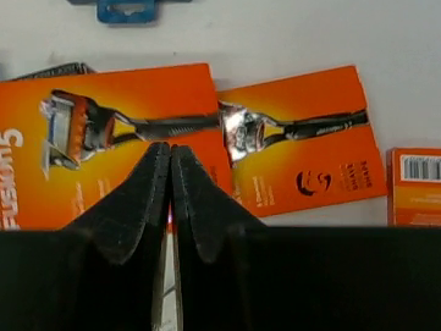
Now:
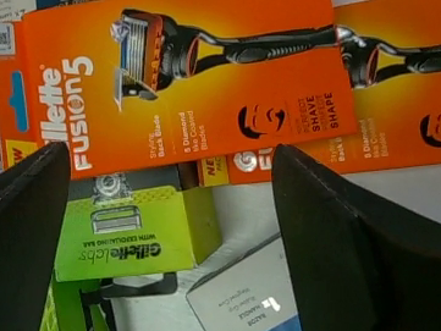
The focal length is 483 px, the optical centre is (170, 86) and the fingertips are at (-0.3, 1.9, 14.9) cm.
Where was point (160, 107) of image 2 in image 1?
[81, 175]
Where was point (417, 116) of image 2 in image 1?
[293, 173]
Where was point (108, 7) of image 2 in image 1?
[38, 87]
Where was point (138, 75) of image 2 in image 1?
[63, 147]
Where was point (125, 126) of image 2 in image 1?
[50, 192]
